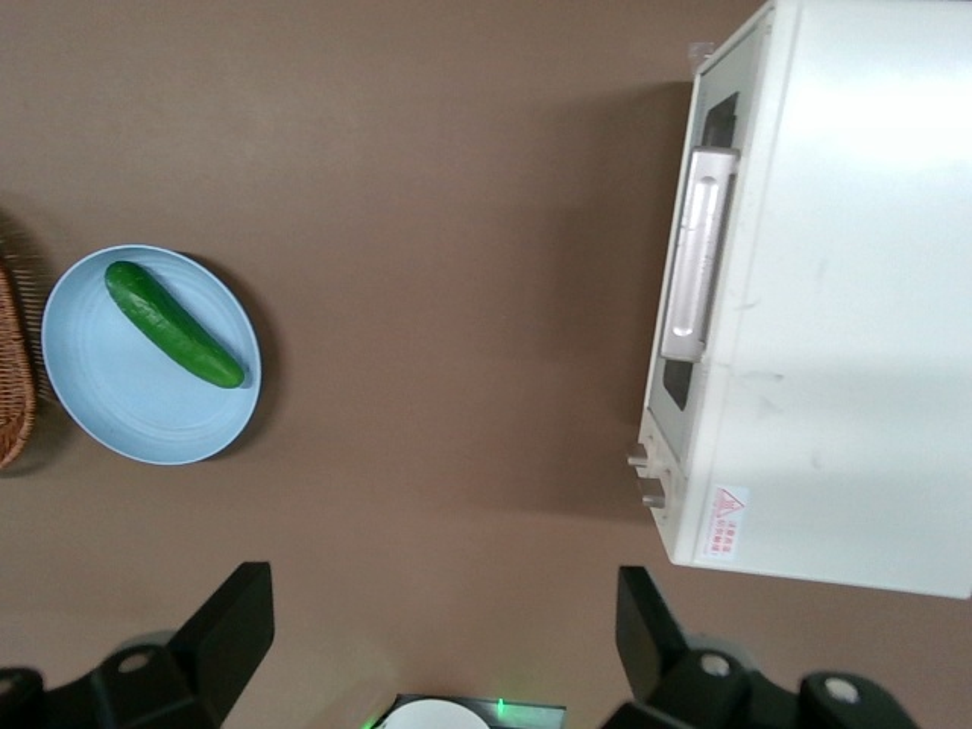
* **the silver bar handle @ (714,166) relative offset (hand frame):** right: 143 millimeters, up: 147 millimeters, forward: 219 millimeters
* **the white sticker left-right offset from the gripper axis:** right: 166 millimeters
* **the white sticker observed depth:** 385 millimeters
